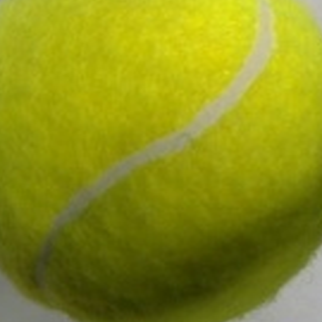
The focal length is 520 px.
**Question:** Of the point at (x=29, y=244) and the point at (x=275, y=318), which lies nearer to the camera?
**Answer:** The point at (x=29, y=244)

**Question:** I'd like the distance from the camera to the yellow tennis ball at pixel (x=154, y=137).
**Answer:** Approximately 2.2 inches

**Question:** How far is the point at (x=75, y=165) from me, looking through this camera?
**Answer:** Approximately 2.3 inches

**Question:** I'd like to know the distance between the point at (x=75, y=165) and the yellow tennis ball at pixel (x=154, y=137).
**Answer:** Approximately 0.4 inches

**Question:** Tell me how far into the scene the point at (x=65, y=46) sits, measured from the camera.
**Answer:** Approximately 2.3 inches

**Question:** Tell me the distance from the camera to the point at (x=270, y=96).
**Answer:** Approximately 2.4 inches

**Question:** Where along the depth axis is the point at (x=268, y=251), counting from the camera?
**Answer:** Approximately 2.5 inches

**Question:** depth from camera for the point at (x=1, y=165)
**Answer:** Approximately 2.4 inches

